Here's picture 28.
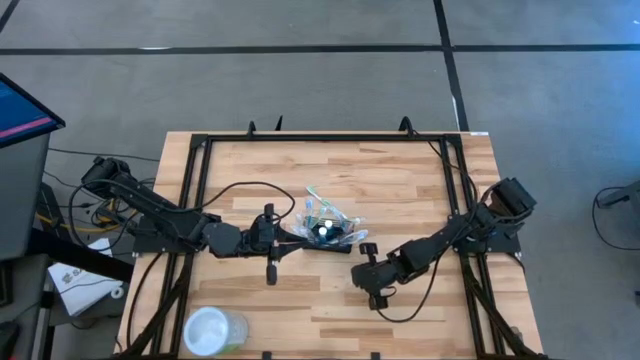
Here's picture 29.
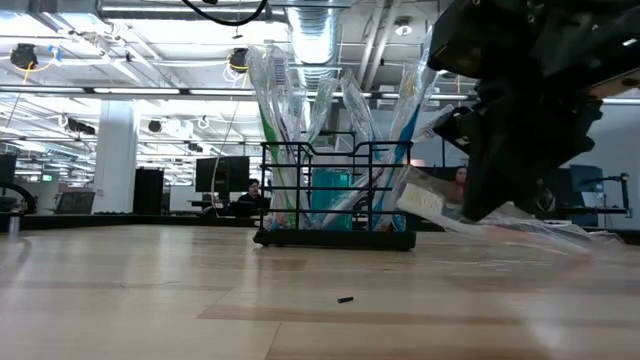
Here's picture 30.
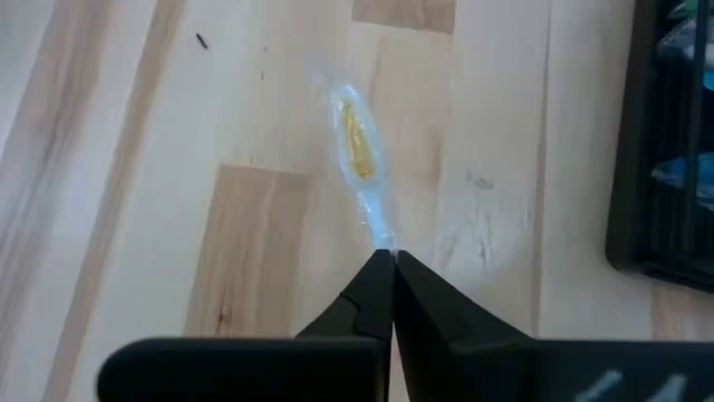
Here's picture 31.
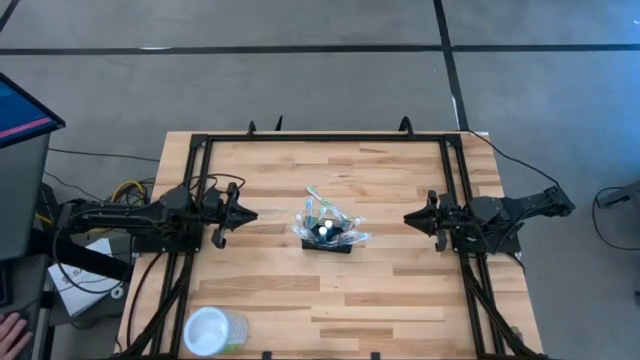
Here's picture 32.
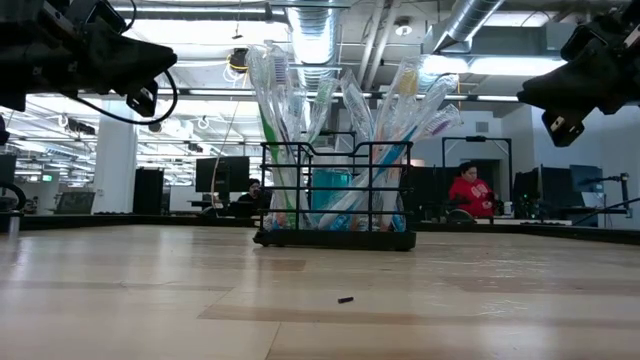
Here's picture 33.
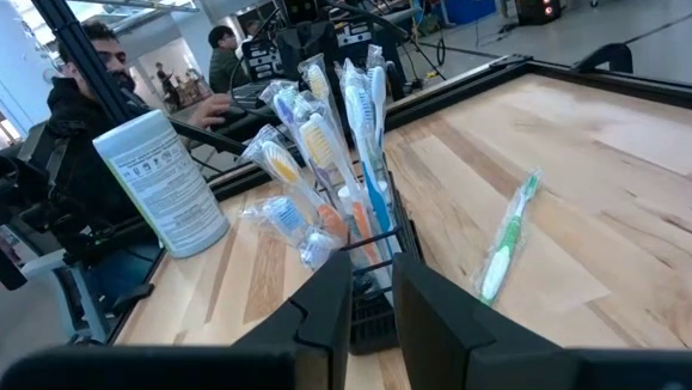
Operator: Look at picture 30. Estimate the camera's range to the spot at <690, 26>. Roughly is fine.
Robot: 0.14 m.
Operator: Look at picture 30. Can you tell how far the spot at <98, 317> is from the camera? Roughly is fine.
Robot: 0.14 m.
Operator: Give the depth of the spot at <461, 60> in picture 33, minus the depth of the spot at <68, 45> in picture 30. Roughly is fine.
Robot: 4.20 m.
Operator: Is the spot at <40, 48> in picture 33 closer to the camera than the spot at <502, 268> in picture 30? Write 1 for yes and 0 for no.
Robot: 0
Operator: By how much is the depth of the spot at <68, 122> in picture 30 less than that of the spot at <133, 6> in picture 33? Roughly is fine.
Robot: 4.18 m.
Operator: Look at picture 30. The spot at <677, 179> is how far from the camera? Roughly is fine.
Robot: 0.13 m.
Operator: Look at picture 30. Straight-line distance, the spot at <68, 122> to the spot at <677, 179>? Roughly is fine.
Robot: 0.24 m.
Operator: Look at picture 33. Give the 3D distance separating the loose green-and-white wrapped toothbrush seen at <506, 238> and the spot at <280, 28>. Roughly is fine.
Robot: 0.39 m.
